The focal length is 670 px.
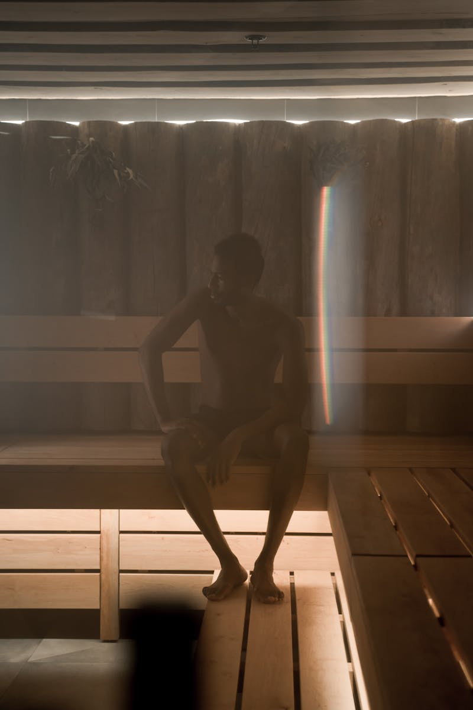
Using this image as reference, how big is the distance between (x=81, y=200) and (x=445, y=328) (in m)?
2.29

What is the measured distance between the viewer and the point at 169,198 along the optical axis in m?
4.01

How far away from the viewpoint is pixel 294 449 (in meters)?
2.77

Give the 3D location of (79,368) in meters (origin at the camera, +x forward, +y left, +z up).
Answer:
(3.98, 0.93, -0.08)

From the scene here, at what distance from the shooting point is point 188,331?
3996 mm

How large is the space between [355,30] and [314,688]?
3.00 meters

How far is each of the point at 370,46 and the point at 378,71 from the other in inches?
9.5

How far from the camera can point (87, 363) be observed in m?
3.98

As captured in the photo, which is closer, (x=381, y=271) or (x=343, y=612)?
(x=343, y=612)

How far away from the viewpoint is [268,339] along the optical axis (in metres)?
2.93

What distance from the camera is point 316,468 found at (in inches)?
118

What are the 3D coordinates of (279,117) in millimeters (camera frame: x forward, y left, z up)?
(4141, -265, 1468)

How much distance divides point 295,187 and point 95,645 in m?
2.88

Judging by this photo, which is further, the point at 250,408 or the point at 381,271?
the point at 381,271

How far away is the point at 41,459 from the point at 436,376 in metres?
2.26

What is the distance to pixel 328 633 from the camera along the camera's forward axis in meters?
2.60

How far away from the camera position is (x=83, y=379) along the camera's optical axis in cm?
399

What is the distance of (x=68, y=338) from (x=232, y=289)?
1489mm

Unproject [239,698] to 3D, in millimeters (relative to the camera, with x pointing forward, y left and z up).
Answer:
(2244, -9, -1150)

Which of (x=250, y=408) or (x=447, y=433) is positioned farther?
(x=447, y=433)

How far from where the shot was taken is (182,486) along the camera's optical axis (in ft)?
8.96
